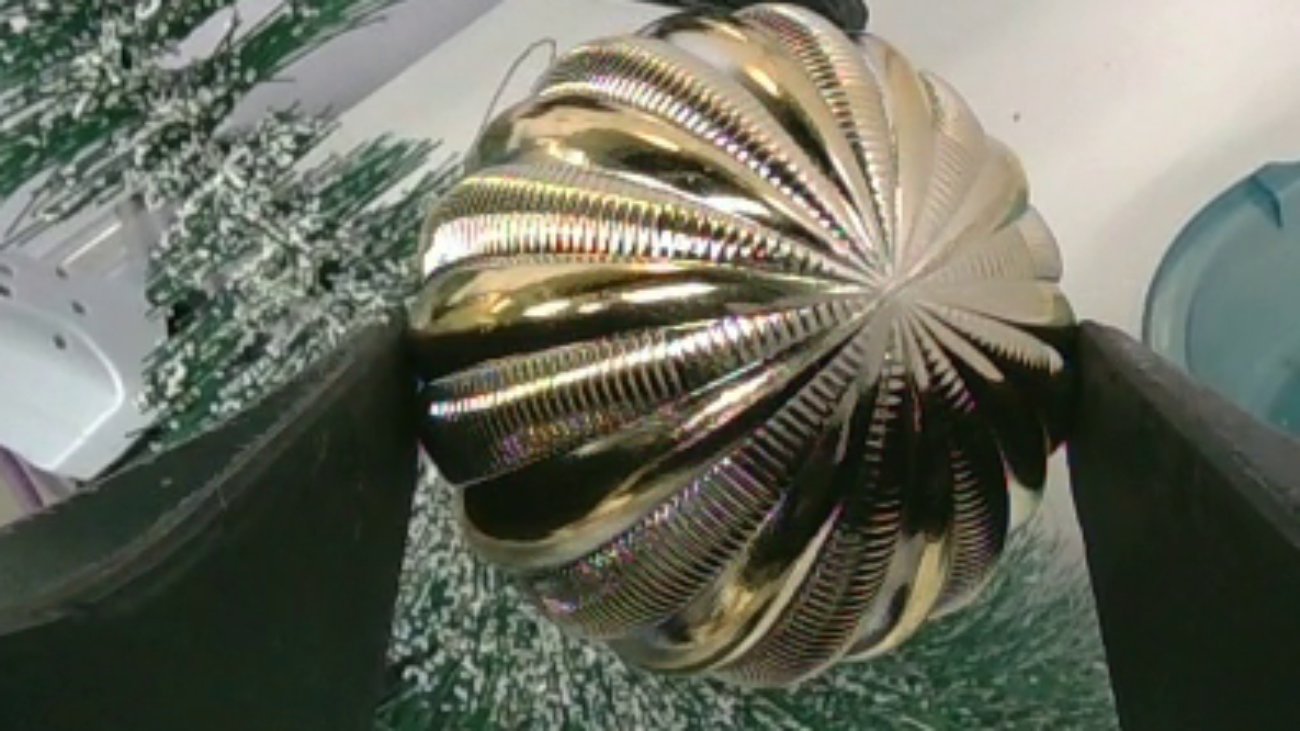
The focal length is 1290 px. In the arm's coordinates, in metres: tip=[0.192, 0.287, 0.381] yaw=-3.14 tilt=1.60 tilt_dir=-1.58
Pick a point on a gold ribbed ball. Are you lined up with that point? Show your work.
Gold ribbed ball: at (735, 340)
Spot straight below the gripper: (744, 354)
Gap right in the picture: about 0.007 m
Gap up in the picture: about -0.013 m
Picture right, in the arm's axes = (cos(yaw), sin(yaw)) = (cos(-3.14), sin(-3.14)) = (-1.000, -0.002)
Picture up, in the arm's axes = (-sin(yaw), cos(yaw)) = (0.002, -1.000)
Move = gap right * picture right + gap up * picture up = 0.007 * (-1.000, -0.002) + (-0.013) * (0.002, -1.000) = (-0.007, 0.013) m
Target = tip + move = (0.192, 0.287) + (-0.007, 0.013) = (0.185, 0.300) m
Length of the move = sqrt((-0.007)^2 + 0.013^2) = 0.015 m
Lined up (within 0.02 m)? 0.015 < 0.02, so yes
